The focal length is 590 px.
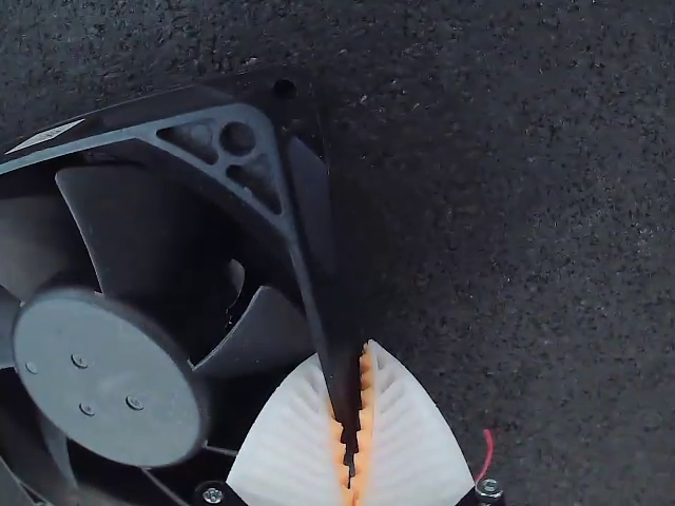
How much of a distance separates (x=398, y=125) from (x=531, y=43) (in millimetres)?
29

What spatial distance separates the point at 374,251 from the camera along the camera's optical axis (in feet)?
0.363

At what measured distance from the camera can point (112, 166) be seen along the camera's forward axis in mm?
77

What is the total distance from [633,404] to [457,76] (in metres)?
0.089

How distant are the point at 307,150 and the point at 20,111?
6.8 centimetres

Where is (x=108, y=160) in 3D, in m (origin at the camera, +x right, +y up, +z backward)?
(-0.034, 0.015, -0.076)

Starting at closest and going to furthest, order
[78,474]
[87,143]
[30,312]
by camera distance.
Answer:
1. [87,143]
2. [30,312]
3. [78,474]

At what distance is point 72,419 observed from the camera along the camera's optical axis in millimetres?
101

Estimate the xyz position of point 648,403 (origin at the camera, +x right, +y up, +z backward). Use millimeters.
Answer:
(75, -34, -121)

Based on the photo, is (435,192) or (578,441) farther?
(578,441)

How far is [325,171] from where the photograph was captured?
0.311 feet

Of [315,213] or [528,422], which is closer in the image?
[315,213]

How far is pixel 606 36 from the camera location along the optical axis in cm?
8.5

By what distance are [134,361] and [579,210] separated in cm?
8.4

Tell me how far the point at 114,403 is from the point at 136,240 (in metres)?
0.034

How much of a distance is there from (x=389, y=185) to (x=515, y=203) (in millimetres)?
23

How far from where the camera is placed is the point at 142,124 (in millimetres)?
66

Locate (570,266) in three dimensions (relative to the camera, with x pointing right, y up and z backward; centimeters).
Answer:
(4.4, 0.0, -10.7)

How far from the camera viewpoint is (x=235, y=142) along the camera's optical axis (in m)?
0.069

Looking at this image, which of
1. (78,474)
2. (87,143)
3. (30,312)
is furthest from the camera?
(78,474)

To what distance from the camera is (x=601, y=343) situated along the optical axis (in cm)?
11.5

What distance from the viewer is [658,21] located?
0.268 feet
